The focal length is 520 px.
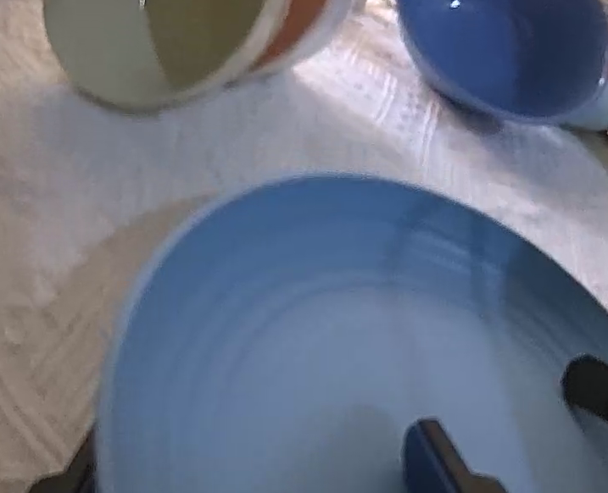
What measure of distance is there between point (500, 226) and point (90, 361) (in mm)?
149

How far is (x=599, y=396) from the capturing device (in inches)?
6.04

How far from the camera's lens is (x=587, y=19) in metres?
0.31

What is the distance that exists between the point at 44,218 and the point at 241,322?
8.2cm

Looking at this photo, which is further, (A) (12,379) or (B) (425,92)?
(B) (425,92)

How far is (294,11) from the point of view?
218 millimetres

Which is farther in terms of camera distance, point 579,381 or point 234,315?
point 579,381

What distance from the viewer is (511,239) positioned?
18.7 centimetres

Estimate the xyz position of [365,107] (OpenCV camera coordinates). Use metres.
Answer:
(0.036, -0.081, 0.292)

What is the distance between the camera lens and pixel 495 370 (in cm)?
16.4

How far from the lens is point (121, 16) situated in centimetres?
23.8

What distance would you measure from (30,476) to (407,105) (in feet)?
0.94

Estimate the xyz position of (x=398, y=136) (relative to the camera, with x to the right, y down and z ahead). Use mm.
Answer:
(52, -61, 280)

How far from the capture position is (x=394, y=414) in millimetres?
138

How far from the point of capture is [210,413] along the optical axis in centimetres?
11.4

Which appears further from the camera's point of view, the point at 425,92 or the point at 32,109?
the point at 425,92

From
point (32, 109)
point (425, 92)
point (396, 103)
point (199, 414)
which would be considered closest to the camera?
point (199, 414)

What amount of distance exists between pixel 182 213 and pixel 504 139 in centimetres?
24.3

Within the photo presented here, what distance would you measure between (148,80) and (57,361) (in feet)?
0.49

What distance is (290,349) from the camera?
13.8 cm

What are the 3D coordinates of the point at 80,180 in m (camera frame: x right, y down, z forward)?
(-0.082, -0.026, 0.179)

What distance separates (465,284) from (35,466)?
150 millimetres

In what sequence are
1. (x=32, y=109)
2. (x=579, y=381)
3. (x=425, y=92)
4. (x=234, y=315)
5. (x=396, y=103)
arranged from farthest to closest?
(x=425, y=92) → (x=396, y=103) → (x=32, y=109) → (x=579, y=381) → (x=234, y=315)
